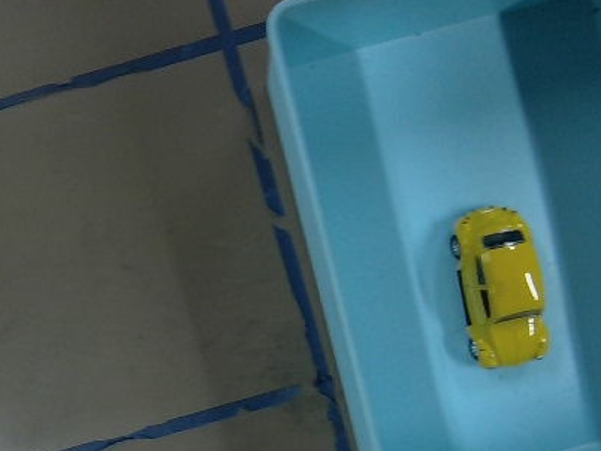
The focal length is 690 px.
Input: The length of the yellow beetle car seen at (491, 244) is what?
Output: 10.4 cm.
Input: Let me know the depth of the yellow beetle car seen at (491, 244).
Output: 43.6 cm.
